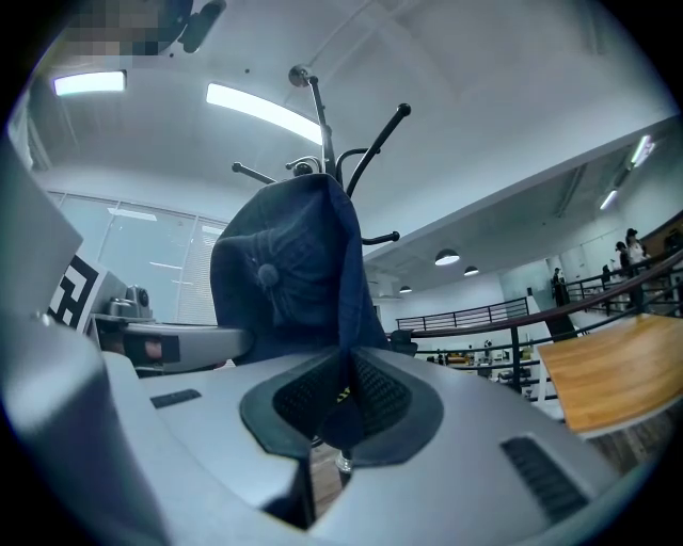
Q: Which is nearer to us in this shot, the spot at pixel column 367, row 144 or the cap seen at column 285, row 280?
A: the cap seen at column 285, row 280
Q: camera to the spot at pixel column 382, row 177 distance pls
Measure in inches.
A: about 87.1 in
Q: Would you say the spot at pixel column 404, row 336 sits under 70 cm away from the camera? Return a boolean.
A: false
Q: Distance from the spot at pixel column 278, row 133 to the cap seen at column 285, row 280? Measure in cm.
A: about 213.9 cm
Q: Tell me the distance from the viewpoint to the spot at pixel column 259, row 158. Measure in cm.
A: about 165.0 cm
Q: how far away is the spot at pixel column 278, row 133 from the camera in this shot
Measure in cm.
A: about 142.1 cm
